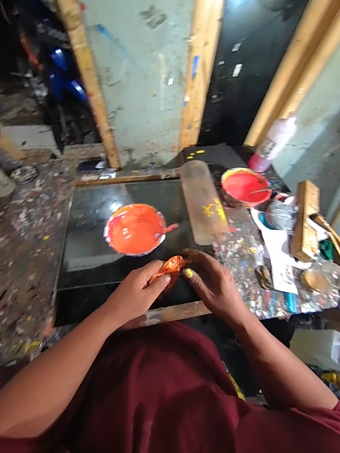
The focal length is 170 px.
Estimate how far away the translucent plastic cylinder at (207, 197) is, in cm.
61.7
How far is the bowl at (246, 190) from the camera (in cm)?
64.7
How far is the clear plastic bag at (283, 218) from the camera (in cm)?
62.0
